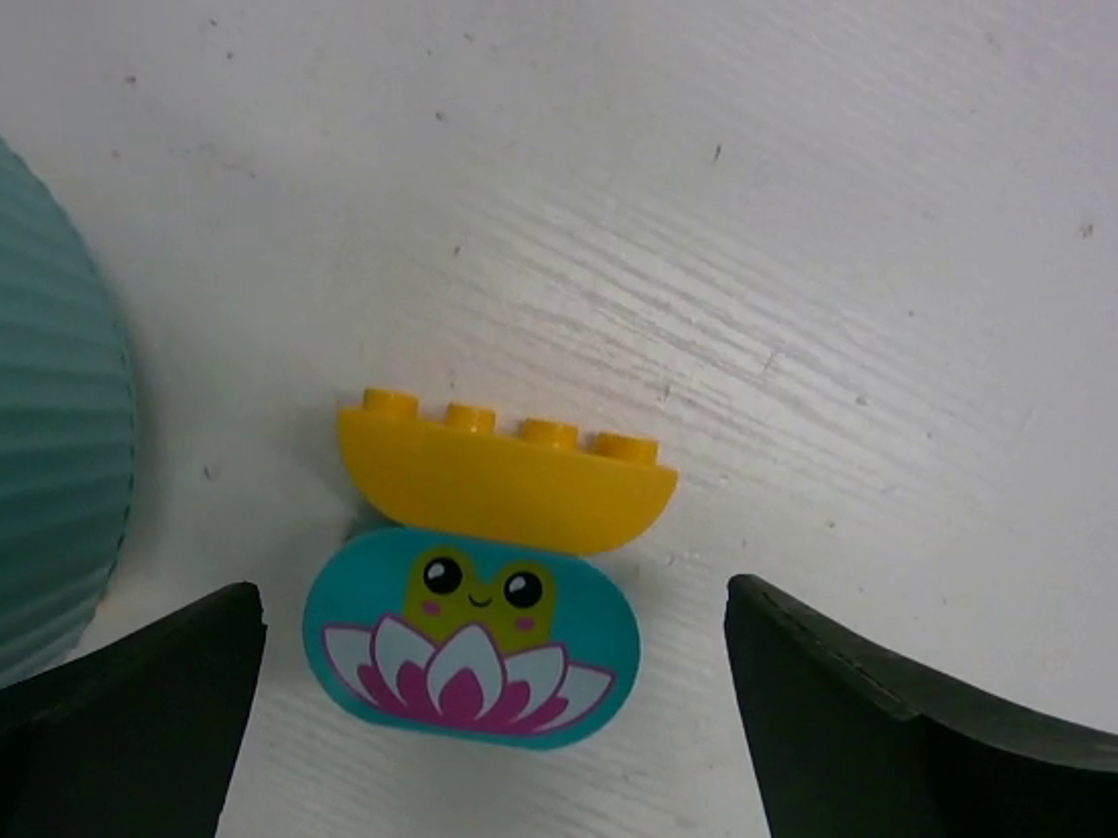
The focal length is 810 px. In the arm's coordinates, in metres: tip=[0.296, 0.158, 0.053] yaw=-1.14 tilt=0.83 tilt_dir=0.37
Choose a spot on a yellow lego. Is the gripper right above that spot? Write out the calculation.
Yellow lego: pixel (447, 475)
Going straight down, the gripper lands at: (493, 596)
Error right in the image ≈ -0.008 m
Error up in the image ≈ 0.023 m
Image right, in the arm's axes = (cos(yaw), sin(yaw)) = (cos(-1.14), sin(-1.14)) = (0.418, -0.909)
Image up, in the arm's axes = (-sin(yaw), cos(yaw)) = (0.909, 0.418)
Move = error right * image right + error up * image up = -0.008 * (0.418, -0.909) + 0.023 * (0.909, 0.418) = (0.018, 0.017) m
Goal = tip + move = (0.296, 0.158) + (0.018, 0.017) = (0.314, 0.175) m
Length of the move = sqrt(0.018^2 + 0.017^2) = 0.025 m
Lined up (within 0.02 m)? 0.025 >= 0.02, so no
